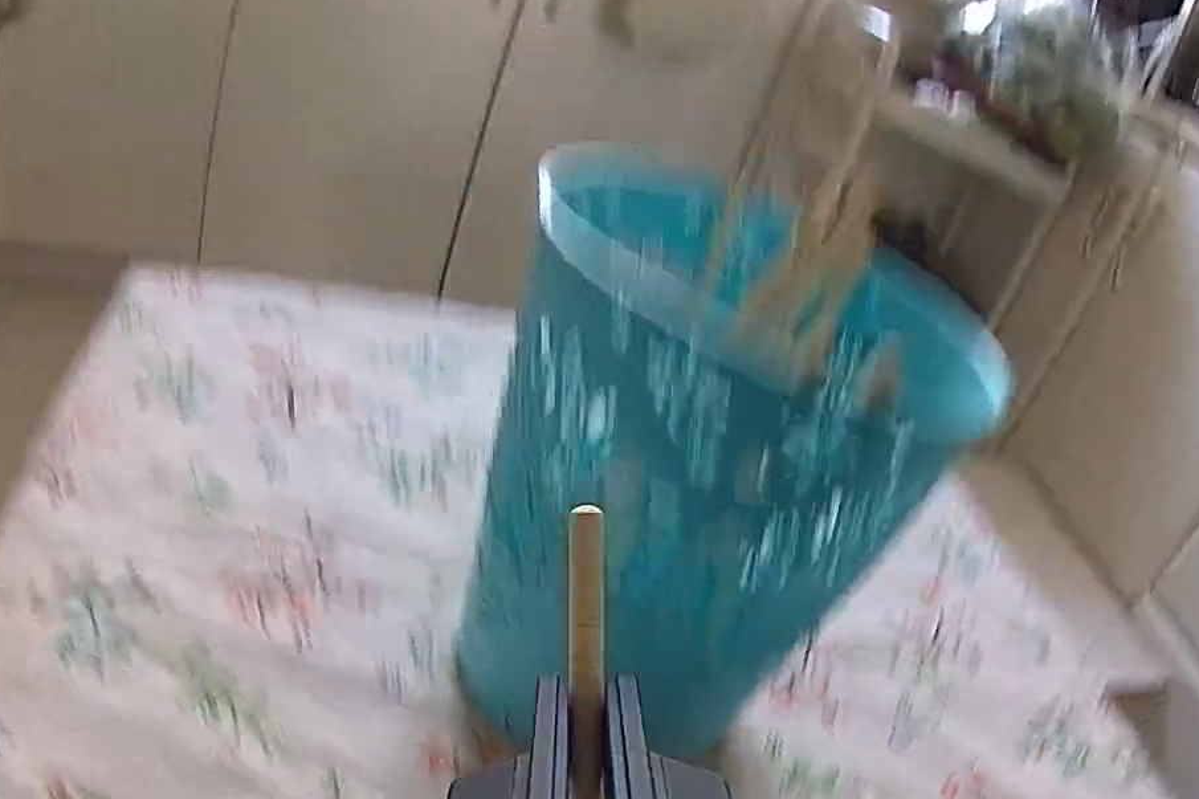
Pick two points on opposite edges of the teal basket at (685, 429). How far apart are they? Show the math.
Real size ~ 11.1 cm
Edges: (492, 434), (918, 506)
Size in pixels = sqrt((918 - 492)**2 + (506 - 434)**2) = 432 px
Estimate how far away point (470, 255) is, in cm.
114.3
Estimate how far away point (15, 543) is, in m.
0.231
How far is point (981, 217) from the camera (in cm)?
108.7
